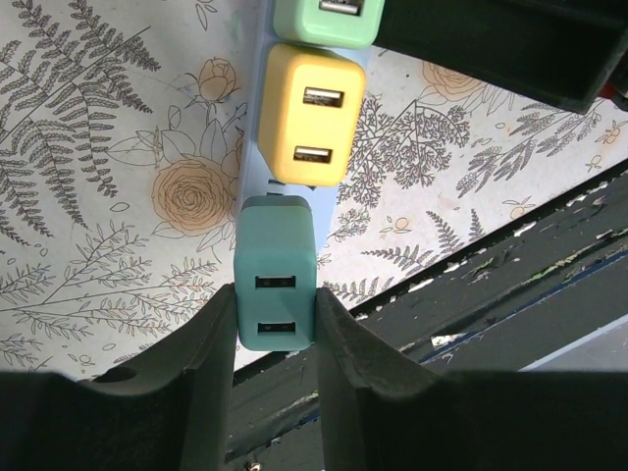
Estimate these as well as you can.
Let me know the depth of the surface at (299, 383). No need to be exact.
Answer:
Approx. 28 centimetres
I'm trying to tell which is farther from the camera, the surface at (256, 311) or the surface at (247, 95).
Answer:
The surface at (247, 95)
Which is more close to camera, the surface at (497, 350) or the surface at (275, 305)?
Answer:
The surface at (275, 305)
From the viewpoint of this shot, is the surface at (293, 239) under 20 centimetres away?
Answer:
Yes
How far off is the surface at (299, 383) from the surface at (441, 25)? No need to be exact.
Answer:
Approx. 23 centimetres
